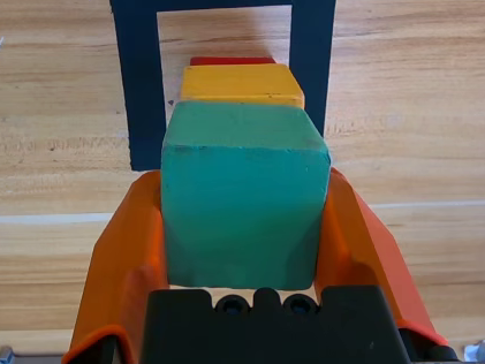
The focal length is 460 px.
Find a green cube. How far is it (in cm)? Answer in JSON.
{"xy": [241, 207], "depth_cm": 11.3}
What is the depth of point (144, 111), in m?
0.231
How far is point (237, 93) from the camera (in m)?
0.147
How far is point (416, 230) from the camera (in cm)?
26.6
